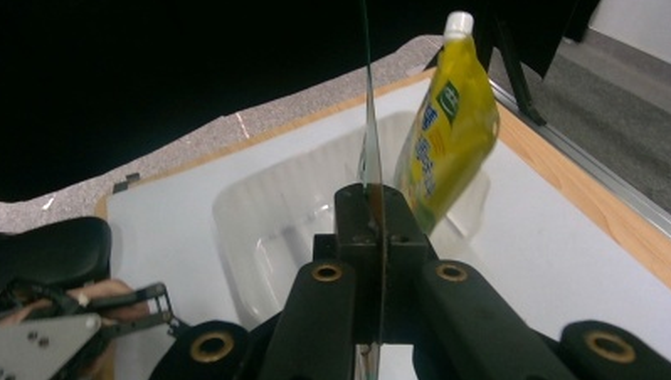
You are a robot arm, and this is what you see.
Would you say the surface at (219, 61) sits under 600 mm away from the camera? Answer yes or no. no
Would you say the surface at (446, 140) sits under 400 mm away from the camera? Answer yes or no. yes
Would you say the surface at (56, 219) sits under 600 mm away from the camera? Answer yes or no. no
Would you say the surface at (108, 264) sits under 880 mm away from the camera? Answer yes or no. yes
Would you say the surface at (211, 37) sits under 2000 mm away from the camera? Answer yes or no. yes
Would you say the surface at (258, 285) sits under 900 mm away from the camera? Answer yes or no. yes
